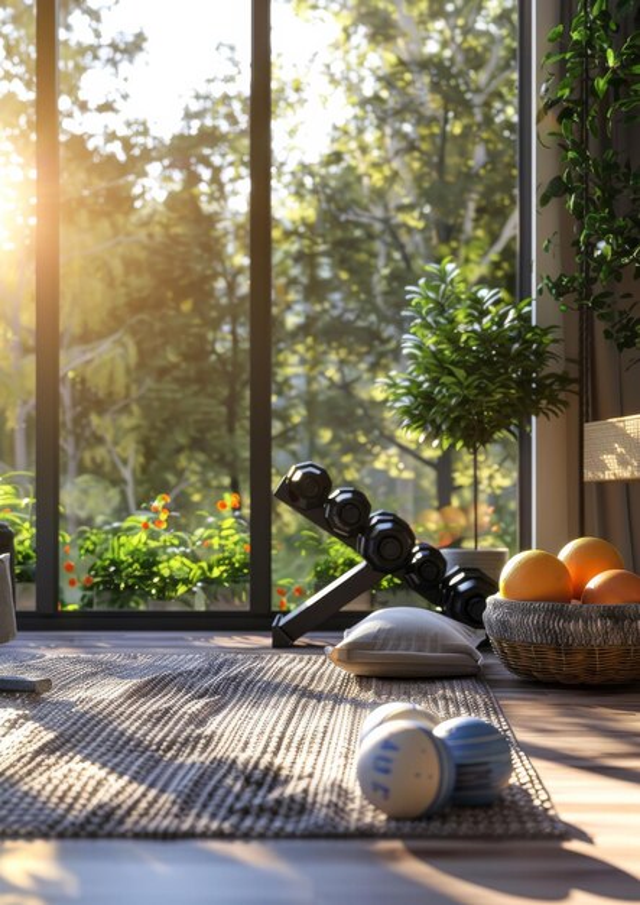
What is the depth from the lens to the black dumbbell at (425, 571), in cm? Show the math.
Edges: (426, 543), (426, 601)
True size parallel to the image plane ≈ 16.5 cm
Apparent size = 601 - 543 = 58 px
Focal length ≈ 1280 px
Distance from the camera = focal length · true size / apparent size = 1280 · 16.5 / 58 = 364.1 cm
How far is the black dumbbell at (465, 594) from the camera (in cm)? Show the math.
Edges: (476, 568), (455, 620)
True size parallel to the image plane ≈ 15.7 cm
Apparent size = √((476 - 455)² + (620 - 568)²) = 56 px
Distance from the camera = focal length · true size / apparent size = 1280 · 15.7 / 56 = 358.9 cm
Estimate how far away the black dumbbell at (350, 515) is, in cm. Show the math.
Edges: (347, 486), (348, 538)
True size parallel to the image plane ≈ 14.4 cm
Apparent size = √((348 - 347)² + (538 - 486)²) = 52 px
Distance from the camera = focal length · true size / apparent size = 1280 · 14.4 / 52 = 354.5 cm
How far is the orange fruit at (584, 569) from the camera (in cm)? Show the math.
Edges: (573, 593), (622, 560)
True size parallel to the image plane ≈ 13.8 cm
Apparent size = √((622 - 573)² + (593 - 560)²) = 59 px
Distance from the camera = focal length · true size / apparent size = 1280 · 13.8 / 59 = 299.4 cm
